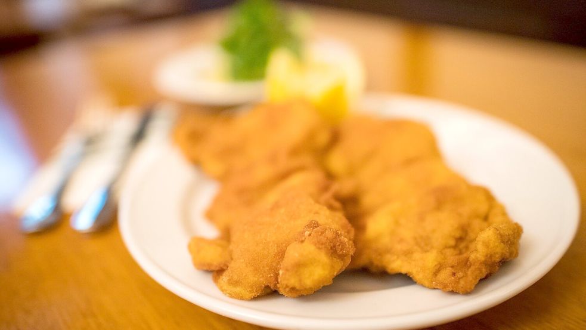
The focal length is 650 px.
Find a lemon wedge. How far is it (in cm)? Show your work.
Location: (317, 78)
Edge pixels: (267, 71), (362, 83)
Size in the image = sqrt((362 - 267)**2 + (83 - 71)**2) = 96 px
Actual size ~ 7.3 cm
Distance = focal length * actual size / size in the image = 650 * 7.3 / 96 = 49.4 cm
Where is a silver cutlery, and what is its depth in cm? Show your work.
Location: (106, 193)
Edge pixels: (83, 231), (152, 110)
Size in the image = sqrt((152 - 83)**2 + (231 - 110)**2) = 139 px
Actual size ~ 8.8 cm
Distance = focal length * actual size / size in the image = 650 * 8.8 / 139 = 41.2 cm
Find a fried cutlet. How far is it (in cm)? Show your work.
Location: (281, 241)
Edge pixels: (214, 274), (341, 213)
Size in the image = sqrt((341 - 214)**2 + (274 - 213)**2) = 141 px
Actual size ~ 6.9 cm
Distance = focal length * actual size / size in the image = 650 * 6.9 / 141 = 31.8 cm
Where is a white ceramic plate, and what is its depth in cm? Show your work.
Location: (203, 79)
Edge pixels: (157, 68), (263, 93)
Size in the image = sqrt((263 - 157)**2 + (93 - 68)**2) = 109 px
Actual size ~ 10.0 cm
Distance = focal length * actual size / size in the image = 650 * 10.0 / 109 = 59.6 cm
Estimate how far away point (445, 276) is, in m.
0.30
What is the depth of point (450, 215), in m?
0.33
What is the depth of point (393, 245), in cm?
32.9
